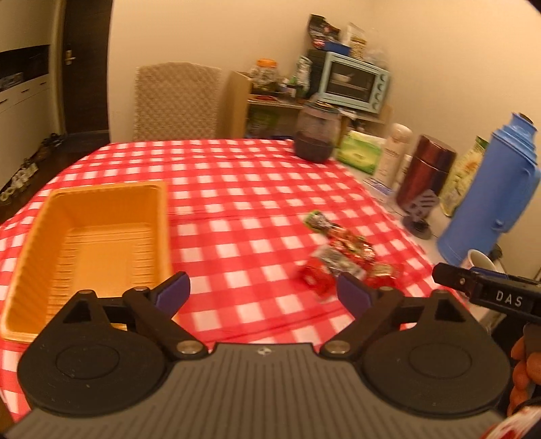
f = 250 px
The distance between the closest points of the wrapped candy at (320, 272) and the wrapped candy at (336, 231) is 38 millimeters.
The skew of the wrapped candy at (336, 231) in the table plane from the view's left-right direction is 24°.
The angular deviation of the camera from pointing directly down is 53°.
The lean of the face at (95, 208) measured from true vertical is 14°.
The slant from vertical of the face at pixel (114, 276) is 89°.
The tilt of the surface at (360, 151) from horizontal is 64°.
